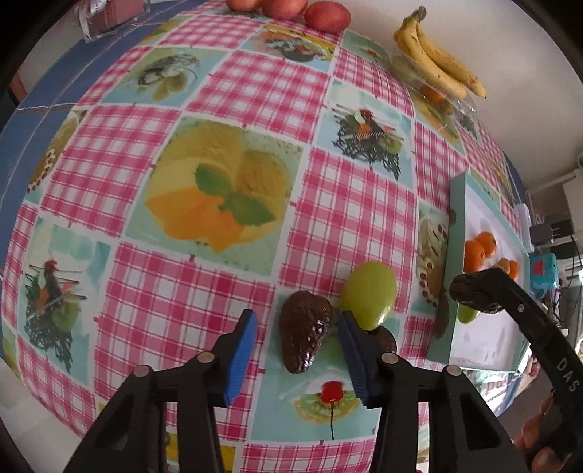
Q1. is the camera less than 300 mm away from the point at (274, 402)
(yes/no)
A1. Yes

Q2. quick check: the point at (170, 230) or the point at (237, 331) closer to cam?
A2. The point at (237, 331) is nearer.

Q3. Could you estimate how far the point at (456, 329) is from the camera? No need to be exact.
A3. Close to 201 mm.

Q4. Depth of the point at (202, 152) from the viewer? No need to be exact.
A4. 155 mm or so.

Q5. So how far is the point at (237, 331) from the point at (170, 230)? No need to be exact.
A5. Approximately 95 mm.

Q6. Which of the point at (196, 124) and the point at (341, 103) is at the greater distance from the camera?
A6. I'd go with the point at (341, 103).

